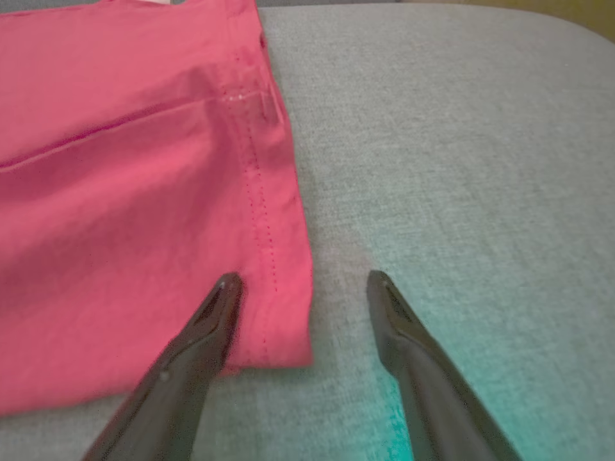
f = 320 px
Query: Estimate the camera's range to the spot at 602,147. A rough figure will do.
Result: The spot at 602,147 sits about 15 cm away.
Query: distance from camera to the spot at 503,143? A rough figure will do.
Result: Roughly 14 cm.
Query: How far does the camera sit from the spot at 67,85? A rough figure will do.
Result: About 14 cm.
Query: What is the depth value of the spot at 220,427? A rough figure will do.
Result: 8 cm, roughly.
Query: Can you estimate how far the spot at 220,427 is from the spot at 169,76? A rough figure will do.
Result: Roughly 14 cm.
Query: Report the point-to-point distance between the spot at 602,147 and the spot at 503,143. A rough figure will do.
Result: Best guess: 6 cm.
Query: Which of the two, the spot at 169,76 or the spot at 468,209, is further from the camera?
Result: My answer is the spot at 169,76.
